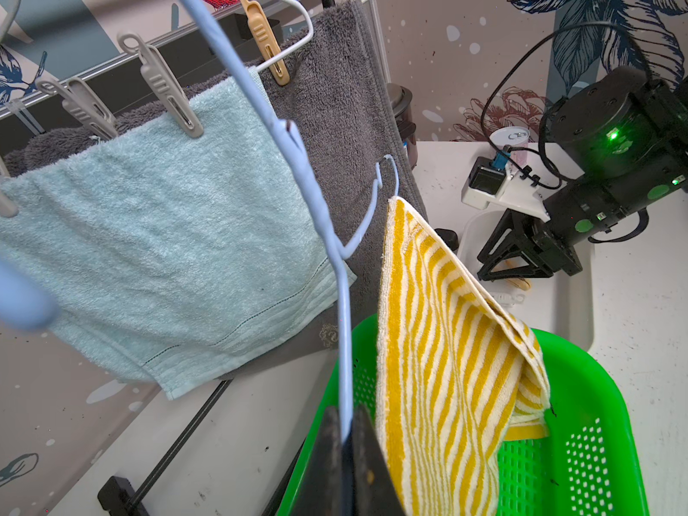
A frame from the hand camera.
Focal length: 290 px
how far behind the light blue towel near x=165, y=250, depth-wise, is pixel x=23, y=430?
[a] 174 mm
[b] 93 mm
[c] 50 mm
Answer: a
what depth is the dark grey towel near x=335, y=112 at
[a] 154 mm
[b] 278 mm
Answer: b
How far does the camera sit from pixel x=402, y=185?
[a] 346 mm
[b] 569 mm
Answer: a
By how much does the camera's distance to pixel x=534, y=115 exceed its distance to pixel x=675, y=238?
[a] 268 mm
[b] 503 mm
Answer: a
Which sits further from the lens, pixel x=631, y=443 or pixel x=600, y=29?
[a] pixel x=600, y=29
[b] pixel x=631, y=443
Answer: a
So is pixel x=275, y=312 further from the camera than 800 mm, would you say?
[a] No
[b] Yes
Answer: a
The dark grey towel near x=335, y=112 and the light blue towel near x=165, y=250: distance?
[a] 328 mm
[b] 76 mm
[c] 202 mm
[d] 124 mm
Answer: c
